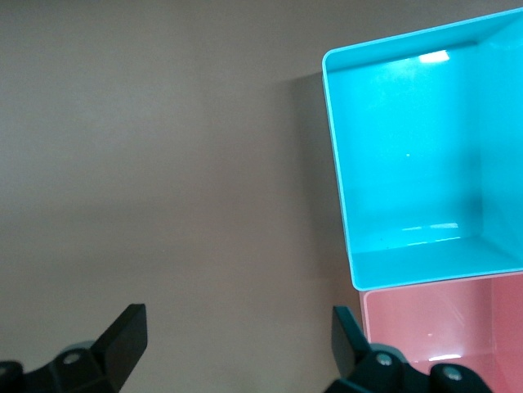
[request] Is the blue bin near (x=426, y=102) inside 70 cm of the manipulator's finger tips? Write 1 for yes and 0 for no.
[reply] 1
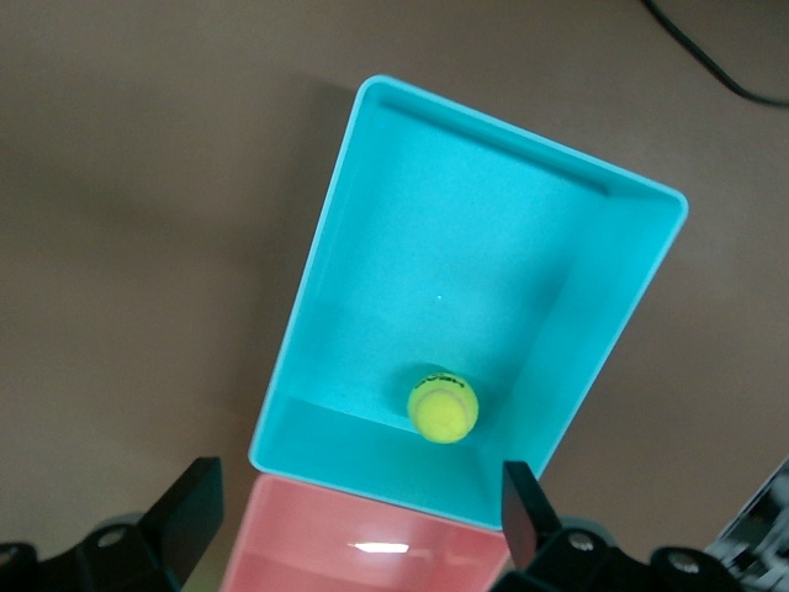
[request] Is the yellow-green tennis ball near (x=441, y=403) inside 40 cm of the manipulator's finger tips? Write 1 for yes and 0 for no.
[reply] 1
